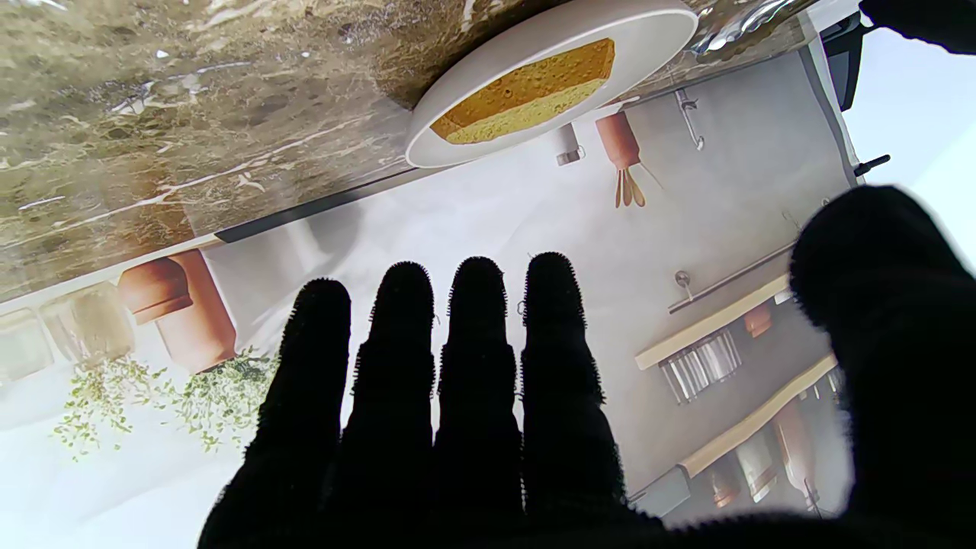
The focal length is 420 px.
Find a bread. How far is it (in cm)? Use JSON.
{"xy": [547, 86], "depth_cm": 34.3}
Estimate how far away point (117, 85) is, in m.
0.189
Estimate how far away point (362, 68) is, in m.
0.255
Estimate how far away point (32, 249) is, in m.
0.336
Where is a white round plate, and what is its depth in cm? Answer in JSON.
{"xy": [553, 27], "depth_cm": 24.8}
